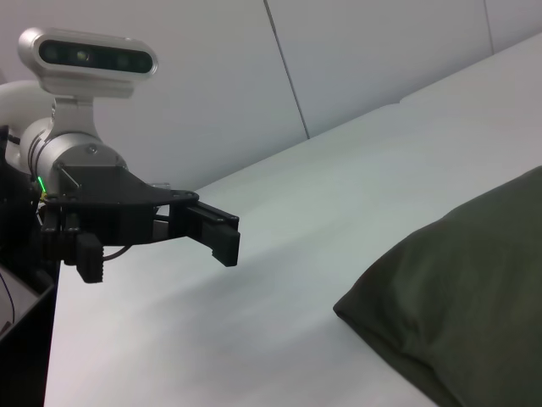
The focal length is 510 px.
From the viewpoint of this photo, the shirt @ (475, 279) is 15.4in away.
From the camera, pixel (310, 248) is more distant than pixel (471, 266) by 5.0in.
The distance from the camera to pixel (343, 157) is 29.6in.
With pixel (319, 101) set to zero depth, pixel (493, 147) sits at -12.0in.
